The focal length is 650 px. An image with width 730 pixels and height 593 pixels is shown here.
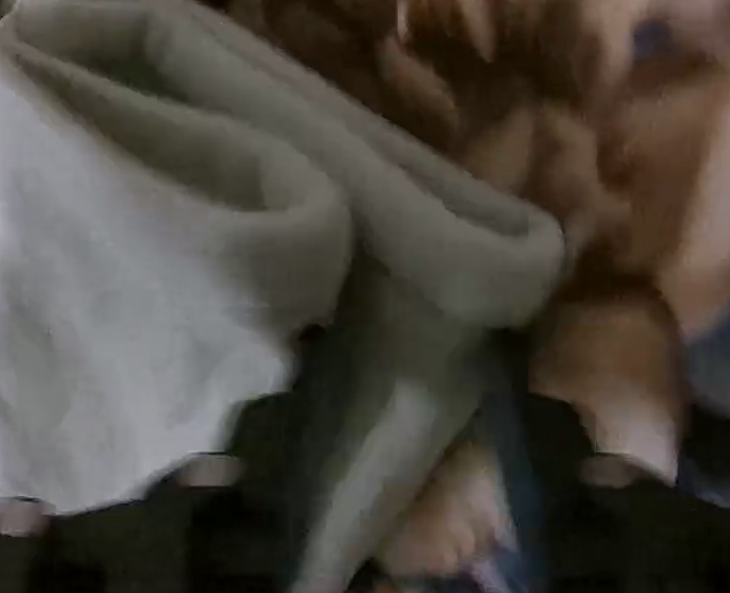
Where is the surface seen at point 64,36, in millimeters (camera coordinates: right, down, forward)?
(-70, -56, 129)

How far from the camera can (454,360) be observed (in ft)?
0.435

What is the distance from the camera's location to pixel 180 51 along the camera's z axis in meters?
0.132

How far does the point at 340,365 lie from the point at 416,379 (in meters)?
0.016

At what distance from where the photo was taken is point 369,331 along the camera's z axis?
0.134 m

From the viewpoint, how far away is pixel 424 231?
0.117m

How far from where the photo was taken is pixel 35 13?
0.127 metres

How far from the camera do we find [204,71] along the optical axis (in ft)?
0.429

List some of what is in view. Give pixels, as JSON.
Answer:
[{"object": "pants", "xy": [158, 266]}]

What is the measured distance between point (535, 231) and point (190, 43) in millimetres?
83

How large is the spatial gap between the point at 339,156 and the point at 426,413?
2.22 inches

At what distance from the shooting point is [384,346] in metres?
0.134

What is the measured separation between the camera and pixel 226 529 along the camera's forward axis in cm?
8.5

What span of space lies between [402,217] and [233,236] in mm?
31

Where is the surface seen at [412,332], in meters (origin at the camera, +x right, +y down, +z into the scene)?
(0.010, 0.007, 0.132)
